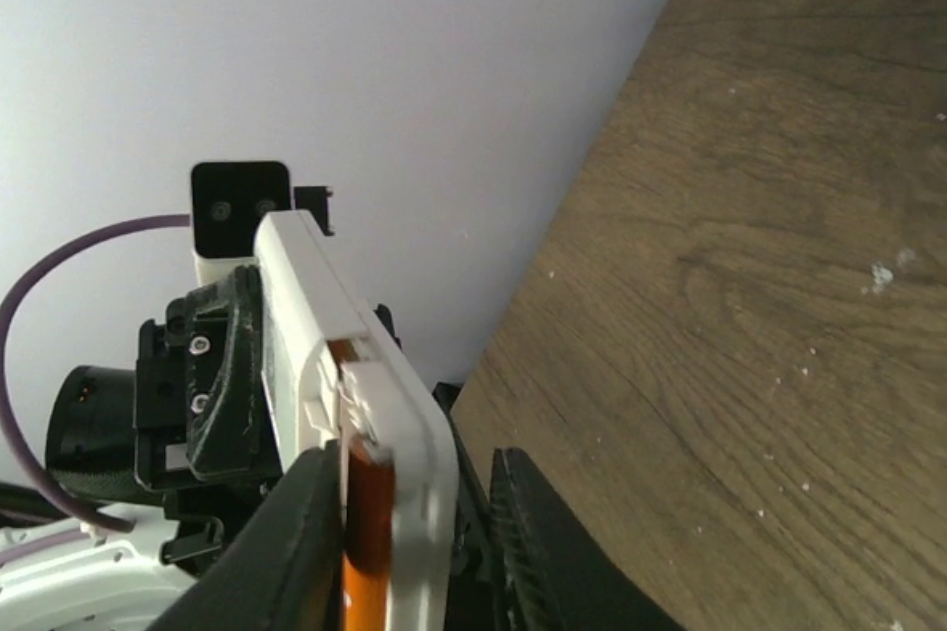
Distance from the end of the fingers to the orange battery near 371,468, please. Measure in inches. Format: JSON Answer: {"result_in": 0.5}
